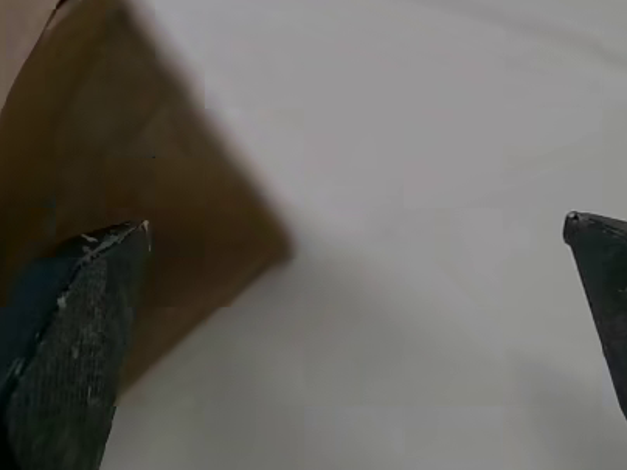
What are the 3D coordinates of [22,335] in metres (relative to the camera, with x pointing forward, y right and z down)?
(0.065, -0.031, 0.011)

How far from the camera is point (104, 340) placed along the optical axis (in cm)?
8.3

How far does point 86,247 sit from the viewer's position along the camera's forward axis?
3.22 inches

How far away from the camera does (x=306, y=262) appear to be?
0.190 m

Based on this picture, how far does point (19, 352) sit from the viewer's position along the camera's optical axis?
0.063m

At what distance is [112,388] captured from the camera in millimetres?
86

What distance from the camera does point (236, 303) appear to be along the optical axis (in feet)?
0.589

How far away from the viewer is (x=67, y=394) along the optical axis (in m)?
0.071

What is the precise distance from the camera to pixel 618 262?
9.1cm

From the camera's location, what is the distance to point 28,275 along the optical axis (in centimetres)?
7.5
